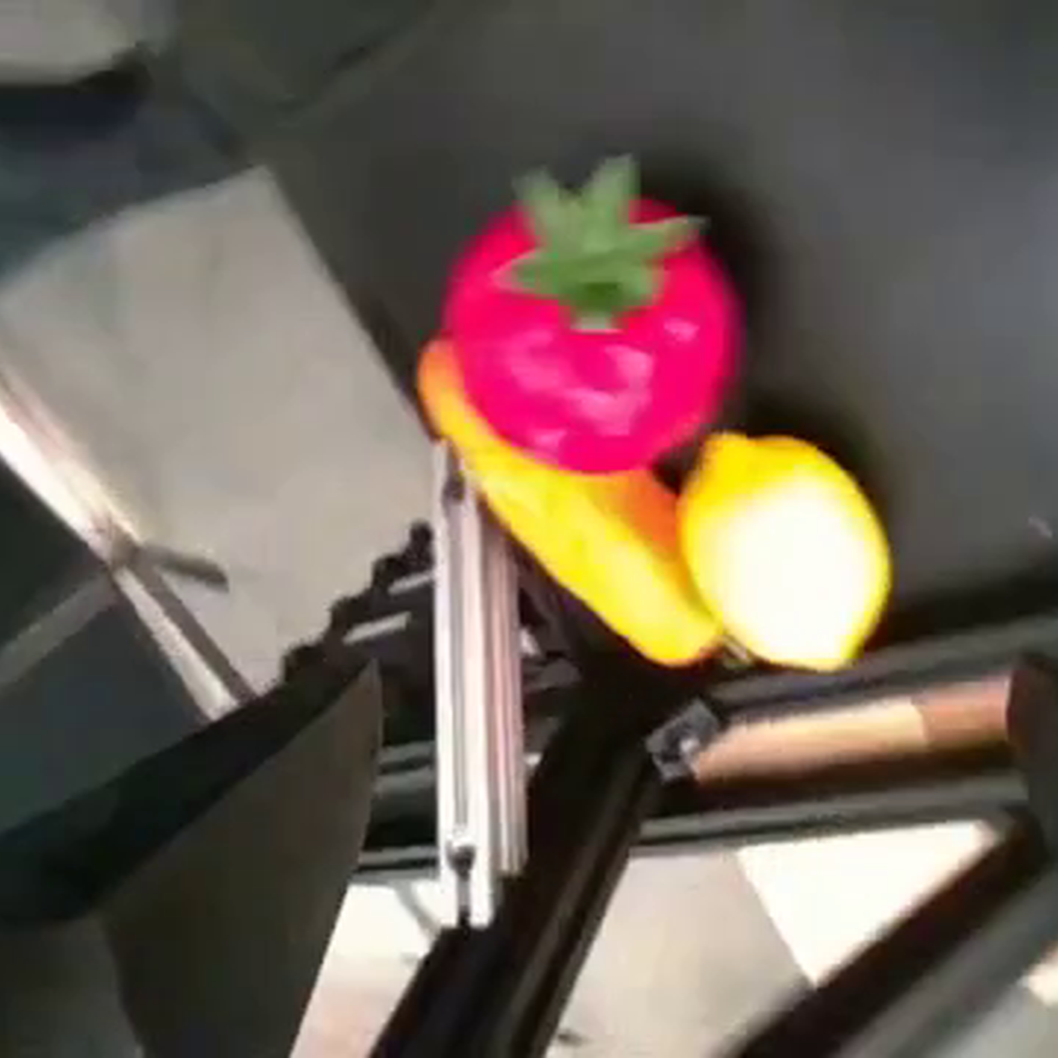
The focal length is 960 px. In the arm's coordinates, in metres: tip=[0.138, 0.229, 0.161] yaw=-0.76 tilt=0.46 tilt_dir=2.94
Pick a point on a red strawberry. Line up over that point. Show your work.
Red strawberry: at (592, 327)
Going straight down, the gripper lands at: (926, 258)
Offset right in the picture ≈ -0.065 m
Offset up in the picture ≈ -0.007 m
Picture right, in the arm's axes = (cos(yaw), sin(yaw)) = (cos(-0.76), sin(-0.76)) = (0.725, -0.689)
Picture up, in the arm's axes = (-sin(yaw), cos(yaw)) = (0.689, 0.725)
Move = offset right * picture right + offset up * picture up = -0.065 * (0.725, -0.689) + (-0.007) * (0.689, 0.725) = (-0.052, 0.040) m
Goal = tip + move = (0.138, 0.229) + (-0.052, 0.040) = (0.086, 0.269) m
Length of the move = sqrt((-0.052)^2 + 0.040^2) = 0.066 m
Already lined up (within 0.02 m)? 0.066 >= 0.02, so no
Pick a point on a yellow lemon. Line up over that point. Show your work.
Yellow lemon: at (783, 551)
Going straight down, the gripper lands at: (926, 258)
Offset right in the picture ≈ -0.019 m
Offset up in the picture ≈ -0.068 m
Picture right, in the arm's axes = (cos(yaw), sin(yaw)) = (cos(-0.76), sin(-0.76)) = (0.725, -0.689)
Picture up, in the arm's axes = (-sin(yaw), cos(yaw)) = (0.689, 0.725)
Move = offset right * picture right + offset up * picture up = -0.019 * (0.725, -0.689) + (-0.068) * (0.689, 0.725) = (-0.061, -0.036) m
Goal = tip + move = (0.138, 0.229) + (-0.061, -0.036) = (0.077, 0.193) m
Length of the move = sqrt((-0.061)^2 + (-0.036)^2) = 0.071 m
Already lined up (within 0.02 m)? 0.071 >= 0.02, so no
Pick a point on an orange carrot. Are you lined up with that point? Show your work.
Orange carrot: at (562, 530)
Going straight down, the gripper lands at: (926, 258)
Offset right in the picture ≈ -0.084 m
Offset up in the picture ≈ -0.080 m
Picture right, in the arm's axes = (cos(yaw), sin(yaw)) = (cos(-0.76), sin(-0.76)) = (0.725, -0.689)
Picture up, in the arm's axes = (-sin(yaw), cos(yaw)) = (0.689, 0.725)
Move = offset right * picture right + offset up * picture up = -0.084 * (0.725, -0.689) + (-0.080) * (0.689, 0.725) = (-0.116, 0.000) m
Goal = tip + move = (0.138, 0.229) + (-0.116, 0.000) = (0.022, 0.229) m
Length of the move = sqrt((-0.116)^2 + 0.000^2) = 0.116 m
Lined up (within 0.02 m)? 0.116 >= 0.02, so no
